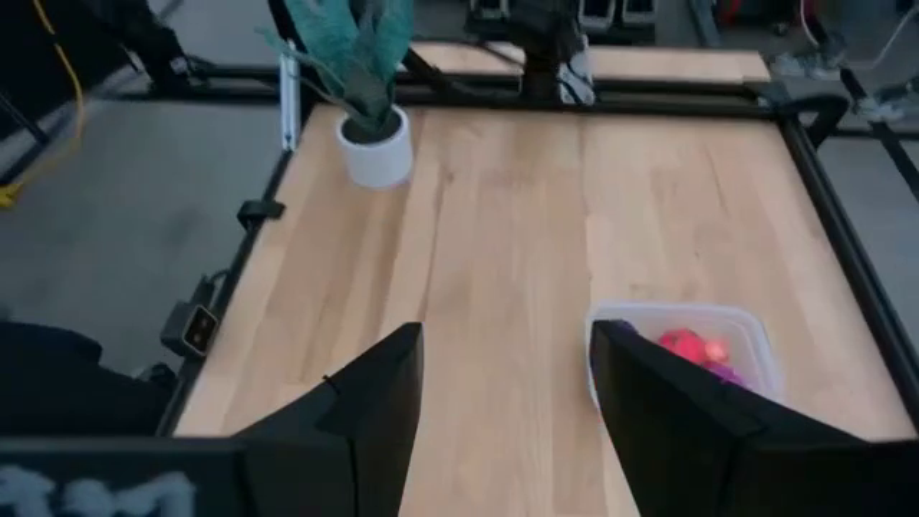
How far does the hand have to reach forward to get level with the tub at column 704, row 342? Roughly 0.312m
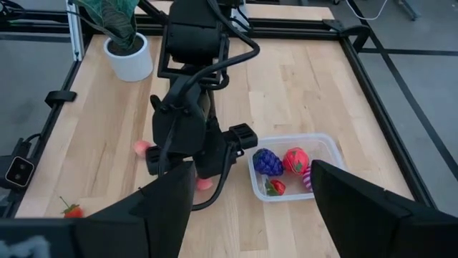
How far does the hand have to reach forward to get level with the purple fruit at column 269, row 161? Roughly 0.280m
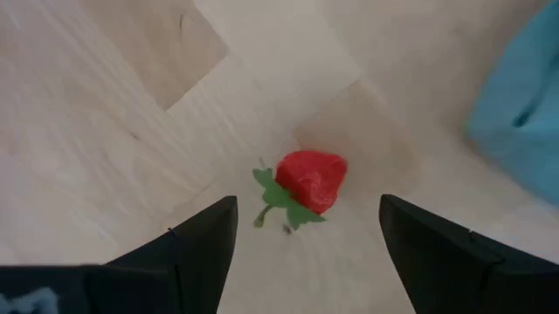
How far does the hand have to reach forward to get level with the small strawberry at column 310, row 181? Roughly 0.012m
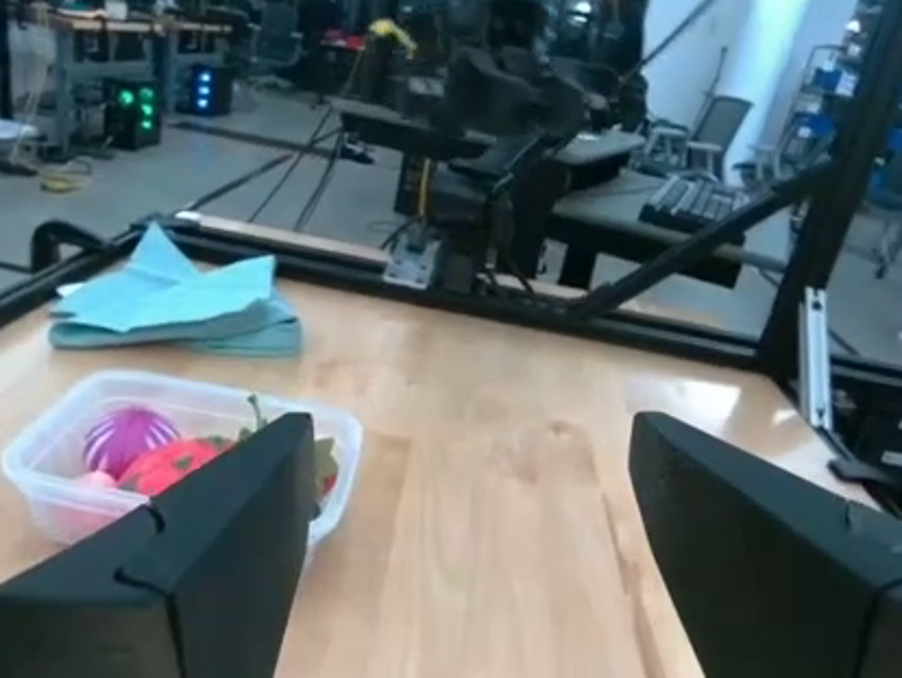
How far does the hand have to reach forward to get level with the tub at column 62, row 500? Roughly 0.195m
